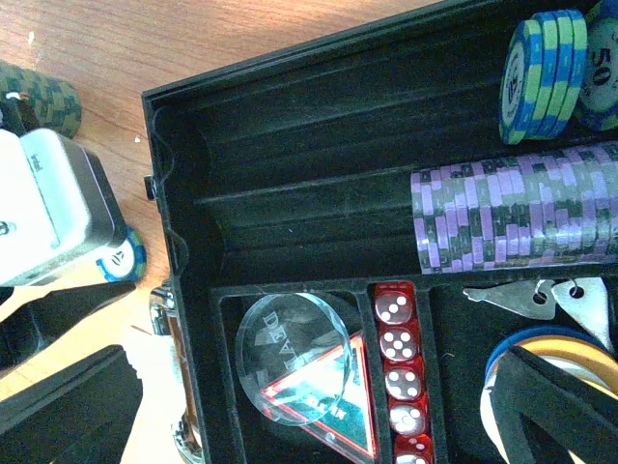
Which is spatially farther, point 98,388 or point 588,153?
point 588,153

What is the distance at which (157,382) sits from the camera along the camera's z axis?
0.237 meters

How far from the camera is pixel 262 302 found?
0.183 meters

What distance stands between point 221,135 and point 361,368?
128mm

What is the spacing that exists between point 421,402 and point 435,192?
9.0 cm

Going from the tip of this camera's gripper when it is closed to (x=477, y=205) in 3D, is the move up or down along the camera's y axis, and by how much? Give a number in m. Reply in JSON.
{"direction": "up", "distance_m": 0.042}

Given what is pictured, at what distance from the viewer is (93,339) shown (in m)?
0.254

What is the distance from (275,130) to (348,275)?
0.076 metres

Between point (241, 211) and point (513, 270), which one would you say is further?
point (241, 211)

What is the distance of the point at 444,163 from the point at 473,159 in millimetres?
12

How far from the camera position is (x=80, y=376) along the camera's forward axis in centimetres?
7.3

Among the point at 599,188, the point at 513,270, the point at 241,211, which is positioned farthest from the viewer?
the point at 241,211

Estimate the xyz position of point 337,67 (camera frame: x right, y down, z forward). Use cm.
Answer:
(1.2, -6.8, 15.8)

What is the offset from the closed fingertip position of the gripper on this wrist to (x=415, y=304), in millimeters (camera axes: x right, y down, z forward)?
(42, -4, 58)

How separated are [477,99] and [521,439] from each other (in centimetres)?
12.3

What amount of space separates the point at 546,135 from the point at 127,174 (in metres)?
0.213

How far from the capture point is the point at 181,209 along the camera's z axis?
0.576ft

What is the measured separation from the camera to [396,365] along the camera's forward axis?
15.8 centimetres

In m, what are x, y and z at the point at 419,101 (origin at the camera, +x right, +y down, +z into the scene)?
(0.046, -0.054, 0.158)

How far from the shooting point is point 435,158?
0.157m

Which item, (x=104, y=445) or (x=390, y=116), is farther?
(x=390, y=116)

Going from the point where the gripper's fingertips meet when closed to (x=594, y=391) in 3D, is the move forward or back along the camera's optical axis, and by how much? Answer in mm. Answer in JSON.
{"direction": "back", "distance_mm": 29}

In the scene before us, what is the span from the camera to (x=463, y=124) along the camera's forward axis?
15.3 cm

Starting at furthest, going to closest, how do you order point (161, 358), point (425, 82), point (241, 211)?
point (161, 358) > point (241, 211) > point (425, 82)

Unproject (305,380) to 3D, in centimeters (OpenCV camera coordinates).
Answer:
(-0.2, 6.9, 17.5)

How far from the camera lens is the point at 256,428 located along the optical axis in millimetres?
195

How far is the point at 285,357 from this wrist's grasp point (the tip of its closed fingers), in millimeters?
88
